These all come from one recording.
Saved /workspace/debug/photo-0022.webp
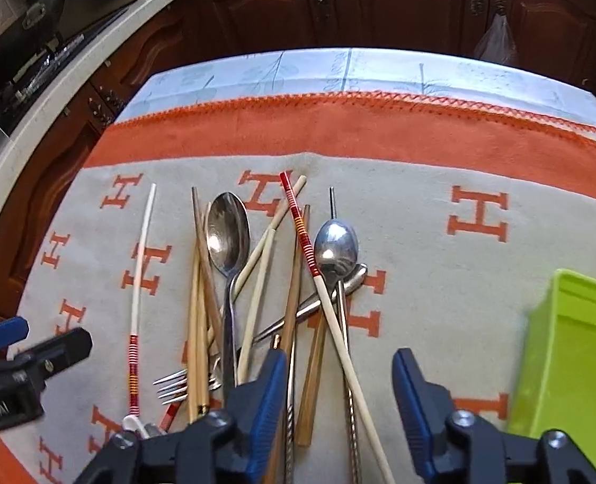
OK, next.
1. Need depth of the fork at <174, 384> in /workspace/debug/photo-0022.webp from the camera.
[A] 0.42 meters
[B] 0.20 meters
B
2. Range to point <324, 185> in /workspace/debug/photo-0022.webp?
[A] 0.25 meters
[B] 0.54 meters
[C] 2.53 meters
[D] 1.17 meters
A
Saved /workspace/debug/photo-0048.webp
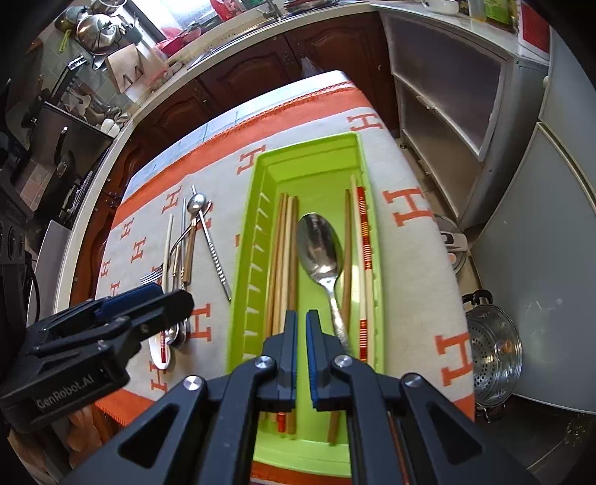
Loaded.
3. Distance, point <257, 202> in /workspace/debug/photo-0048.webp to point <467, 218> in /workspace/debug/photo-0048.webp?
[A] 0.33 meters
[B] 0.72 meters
B
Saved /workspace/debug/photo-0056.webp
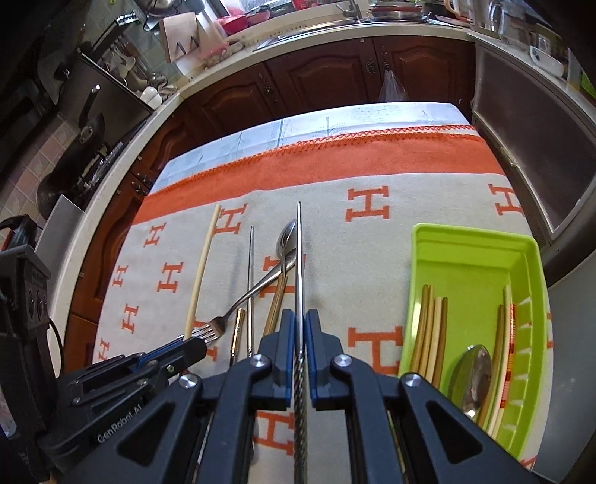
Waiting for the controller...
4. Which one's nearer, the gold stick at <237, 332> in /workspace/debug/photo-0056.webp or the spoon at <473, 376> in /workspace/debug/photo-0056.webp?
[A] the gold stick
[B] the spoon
B
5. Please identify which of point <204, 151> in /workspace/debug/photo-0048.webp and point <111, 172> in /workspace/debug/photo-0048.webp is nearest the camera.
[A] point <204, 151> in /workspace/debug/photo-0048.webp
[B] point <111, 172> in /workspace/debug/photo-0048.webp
A
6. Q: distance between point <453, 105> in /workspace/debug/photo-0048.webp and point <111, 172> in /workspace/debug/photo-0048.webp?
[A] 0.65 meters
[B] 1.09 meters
B
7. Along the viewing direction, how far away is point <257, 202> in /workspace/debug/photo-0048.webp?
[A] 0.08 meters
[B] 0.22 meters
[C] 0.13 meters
B
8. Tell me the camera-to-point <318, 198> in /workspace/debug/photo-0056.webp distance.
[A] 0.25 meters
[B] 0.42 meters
A
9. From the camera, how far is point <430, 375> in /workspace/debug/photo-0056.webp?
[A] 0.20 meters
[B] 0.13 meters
B
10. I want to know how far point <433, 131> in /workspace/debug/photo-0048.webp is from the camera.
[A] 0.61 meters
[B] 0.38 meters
A
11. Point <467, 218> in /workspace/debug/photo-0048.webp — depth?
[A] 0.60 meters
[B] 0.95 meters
A
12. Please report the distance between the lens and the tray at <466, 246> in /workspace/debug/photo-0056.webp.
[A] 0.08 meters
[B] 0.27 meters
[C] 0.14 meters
C
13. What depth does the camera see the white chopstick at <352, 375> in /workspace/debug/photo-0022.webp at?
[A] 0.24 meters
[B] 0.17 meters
B
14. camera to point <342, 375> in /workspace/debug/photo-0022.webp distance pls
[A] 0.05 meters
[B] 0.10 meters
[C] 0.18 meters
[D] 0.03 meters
C
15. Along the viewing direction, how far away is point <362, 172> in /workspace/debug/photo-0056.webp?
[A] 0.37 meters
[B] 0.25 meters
B
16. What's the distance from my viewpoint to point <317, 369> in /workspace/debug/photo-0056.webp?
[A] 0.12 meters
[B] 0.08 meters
B
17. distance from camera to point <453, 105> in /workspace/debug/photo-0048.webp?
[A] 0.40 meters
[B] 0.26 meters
A
